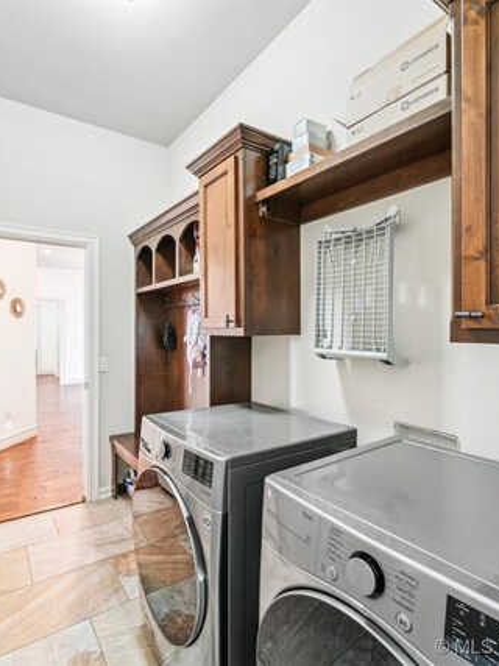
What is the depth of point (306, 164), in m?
1.600
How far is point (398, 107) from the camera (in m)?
1.265
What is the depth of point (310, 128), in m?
1.644
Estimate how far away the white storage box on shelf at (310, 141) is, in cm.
164.4
